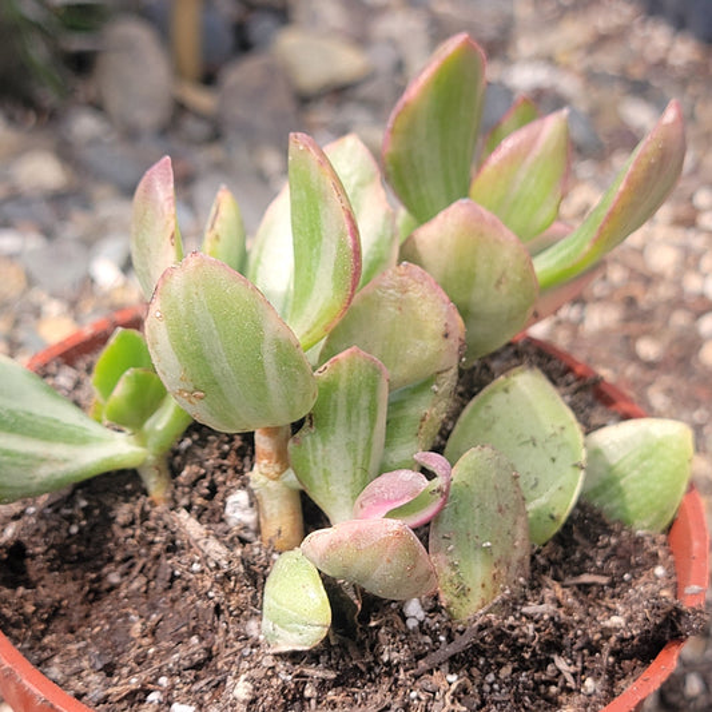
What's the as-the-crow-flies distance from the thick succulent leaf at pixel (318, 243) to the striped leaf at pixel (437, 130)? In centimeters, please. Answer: 4.5 centimeters
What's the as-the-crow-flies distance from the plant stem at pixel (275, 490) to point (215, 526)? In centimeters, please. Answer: 1.6 centimeters
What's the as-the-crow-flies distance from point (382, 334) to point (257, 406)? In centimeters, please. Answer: 2.7 centimeters
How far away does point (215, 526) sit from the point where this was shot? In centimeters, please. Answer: 25.1 centimeters
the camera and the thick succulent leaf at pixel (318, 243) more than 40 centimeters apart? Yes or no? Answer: No
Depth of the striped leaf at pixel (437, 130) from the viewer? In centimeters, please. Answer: 25.5 centimeters
